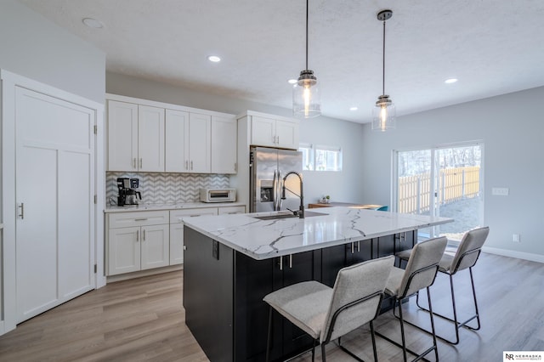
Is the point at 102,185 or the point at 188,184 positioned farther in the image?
the point at 188,184

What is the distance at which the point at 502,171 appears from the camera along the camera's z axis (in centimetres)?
446

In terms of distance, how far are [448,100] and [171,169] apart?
487 cm

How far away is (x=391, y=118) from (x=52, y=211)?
337cm

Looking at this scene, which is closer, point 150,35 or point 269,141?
point 150,35

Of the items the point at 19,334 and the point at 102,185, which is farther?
the point at 102,185

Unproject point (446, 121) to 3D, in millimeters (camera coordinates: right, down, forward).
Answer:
(3365, -1138, 5152)

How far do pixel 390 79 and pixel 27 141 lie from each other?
13.8 feet

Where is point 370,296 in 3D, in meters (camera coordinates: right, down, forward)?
(0.47, 0.56, 1.29)

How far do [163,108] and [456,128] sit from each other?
202 inches

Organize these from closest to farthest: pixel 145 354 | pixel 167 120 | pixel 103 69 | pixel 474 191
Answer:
pixel 145 354 → pixel 103 69 → pixel 167 120 → pixel 474 191

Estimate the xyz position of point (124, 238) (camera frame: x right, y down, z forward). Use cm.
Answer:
(-178, 69, 323)

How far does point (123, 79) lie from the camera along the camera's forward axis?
12.1ft

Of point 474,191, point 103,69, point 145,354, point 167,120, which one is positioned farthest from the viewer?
point 474,191

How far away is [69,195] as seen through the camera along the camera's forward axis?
273 centimetres

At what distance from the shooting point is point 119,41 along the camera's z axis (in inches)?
110

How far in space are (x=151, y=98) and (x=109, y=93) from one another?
60 centimetres

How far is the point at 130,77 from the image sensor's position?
12.2 ft

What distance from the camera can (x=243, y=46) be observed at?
2.91m

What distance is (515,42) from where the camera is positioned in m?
2.77

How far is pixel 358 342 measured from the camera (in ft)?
6.67

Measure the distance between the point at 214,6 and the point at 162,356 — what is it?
2729 millimetres

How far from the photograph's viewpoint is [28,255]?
233cm
